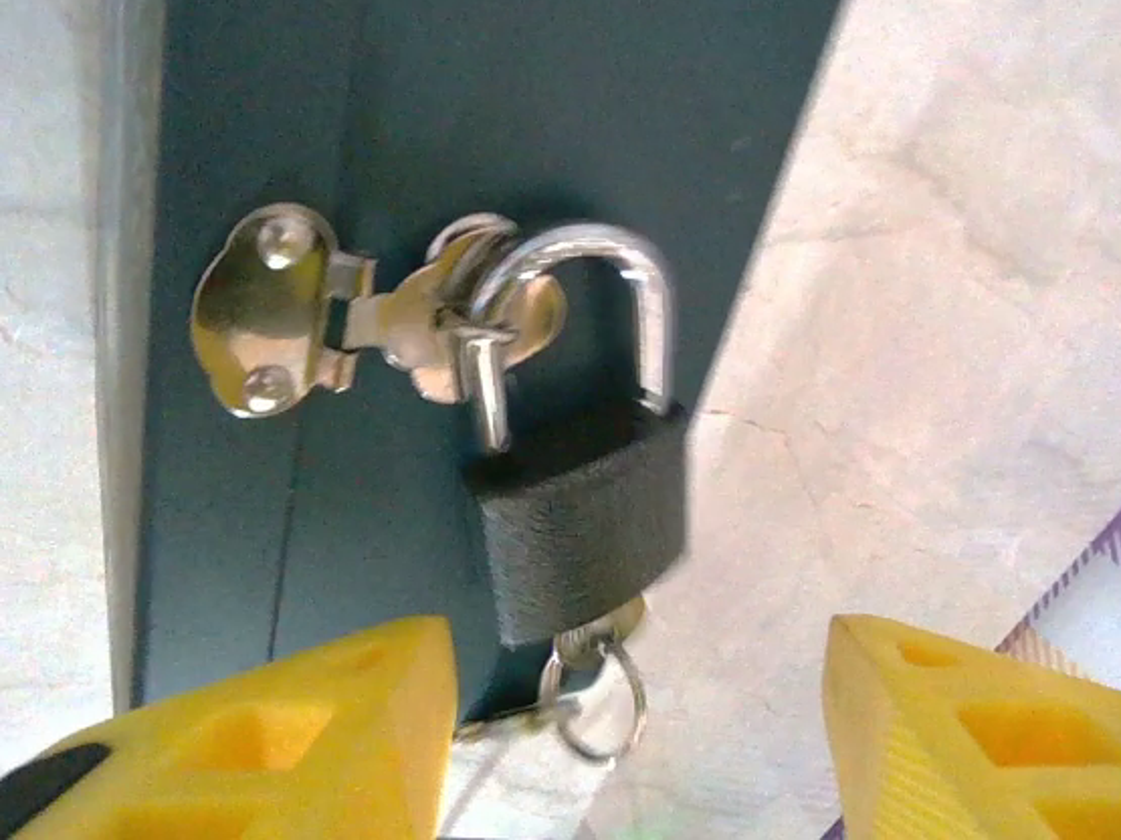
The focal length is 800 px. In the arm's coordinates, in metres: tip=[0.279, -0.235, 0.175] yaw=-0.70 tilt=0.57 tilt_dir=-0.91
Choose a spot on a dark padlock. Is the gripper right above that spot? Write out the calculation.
Dark padlock: pixel (580, 501)
Going straight down, the gripper lands at: (572, 566)
Error right in the picture ≈ 0.002 m
Error up in the picture ≈ 0.010 m
Picture right, in the arm's axes = (cos(yaw), sin(yaw)) = (cos(-0.70), sin(-0.70)) = (0.765, -0.644)
Picture up, in the arm's axes = (-sin(yaw), cos(yaw)) = (0.644, 0.765)
Move = error right × picture right + error up × picture up = 0.002 × (0.765, -0.644) + 0.010 × (0.644, 0.765) = (0.008, 0.006) m
Target = tip + move = (0.279, -0.235) + (0.008, 0.006) = (0.287, -0.229) m
Distance to move = √(0.008² + 0.006²) = 0.010 m
Lined up (within 0.02 m)? 0.010 < 0.02, so yes
